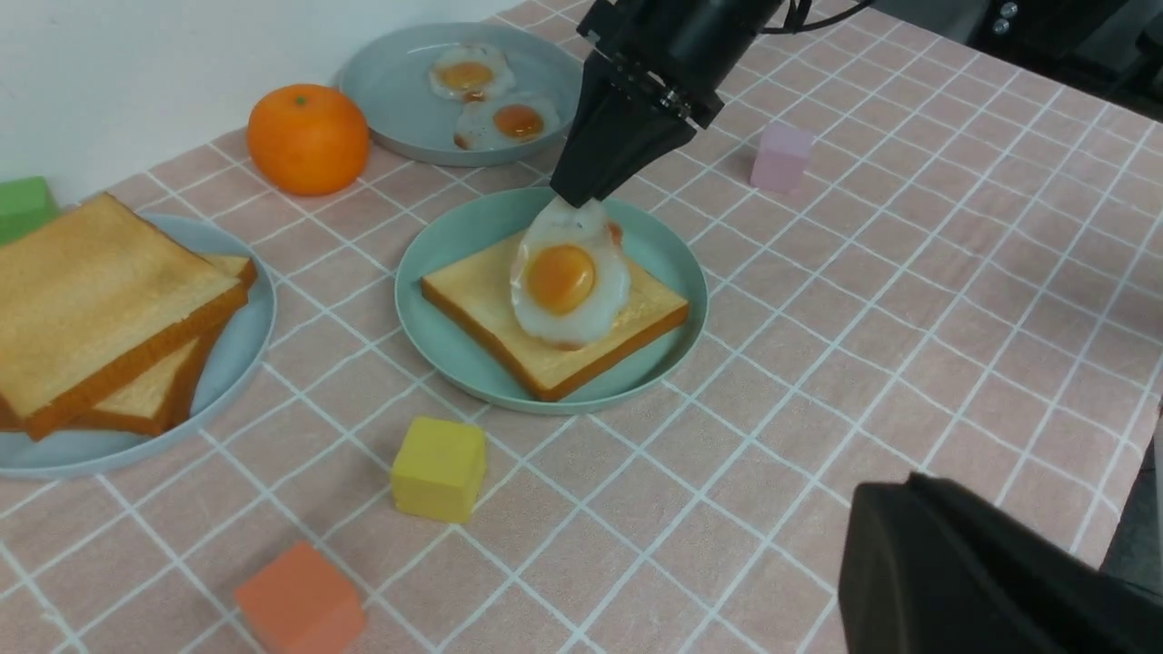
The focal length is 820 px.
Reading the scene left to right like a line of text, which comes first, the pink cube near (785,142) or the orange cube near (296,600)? the orange cube
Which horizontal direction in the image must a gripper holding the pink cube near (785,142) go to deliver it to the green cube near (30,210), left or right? left
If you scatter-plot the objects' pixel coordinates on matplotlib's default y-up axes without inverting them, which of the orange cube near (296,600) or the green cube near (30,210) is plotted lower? the green cube
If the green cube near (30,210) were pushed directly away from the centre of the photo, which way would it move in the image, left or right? left
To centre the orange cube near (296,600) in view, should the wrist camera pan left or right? left
